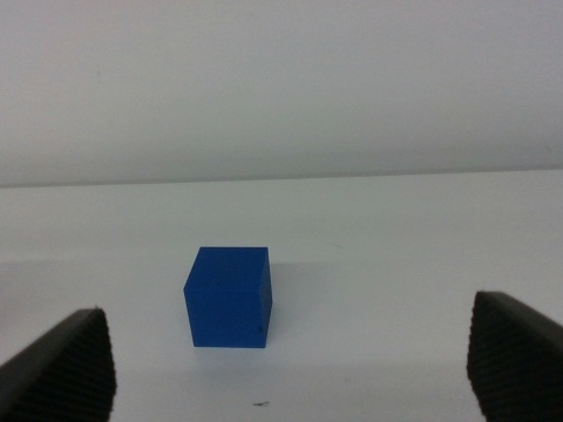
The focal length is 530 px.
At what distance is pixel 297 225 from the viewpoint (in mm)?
505

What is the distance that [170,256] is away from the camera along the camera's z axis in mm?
465

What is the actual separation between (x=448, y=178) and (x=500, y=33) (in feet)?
0.536

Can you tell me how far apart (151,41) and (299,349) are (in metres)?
0.390

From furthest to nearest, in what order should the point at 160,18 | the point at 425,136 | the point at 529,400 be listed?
the point at 425,136 → the point at 160,18 → the point at 529,400

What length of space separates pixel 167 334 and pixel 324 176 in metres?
0.342

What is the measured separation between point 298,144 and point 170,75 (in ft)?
0.557

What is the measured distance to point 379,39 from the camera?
1.899 feet

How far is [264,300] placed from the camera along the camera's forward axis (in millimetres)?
364

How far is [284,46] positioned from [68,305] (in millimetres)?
350

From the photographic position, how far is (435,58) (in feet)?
1.930

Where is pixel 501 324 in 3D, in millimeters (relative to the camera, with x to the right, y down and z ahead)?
(42, 22, 103)

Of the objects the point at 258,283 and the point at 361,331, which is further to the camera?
the point at 361,331

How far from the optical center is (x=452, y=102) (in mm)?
614

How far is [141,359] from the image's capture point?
1.163 feet

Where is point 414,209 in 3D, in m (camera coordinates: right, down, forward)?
(0.131, -0.002, 0.525)

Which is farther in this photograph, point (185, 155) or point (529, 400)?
point (185, 155)

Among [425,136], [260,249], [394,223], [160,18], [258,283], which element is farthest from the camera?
[425,136]

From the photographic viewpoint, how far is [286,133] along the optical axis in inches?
25.11

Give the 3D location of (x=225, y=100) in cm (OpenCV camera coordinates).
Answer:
(-6.5, -12.9, 61.7)

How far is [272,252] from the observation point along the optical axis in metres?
0.465

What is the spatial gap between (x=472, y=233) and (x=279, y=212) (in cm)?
18.0

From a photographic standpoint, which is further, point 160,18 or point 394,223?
point 160,18
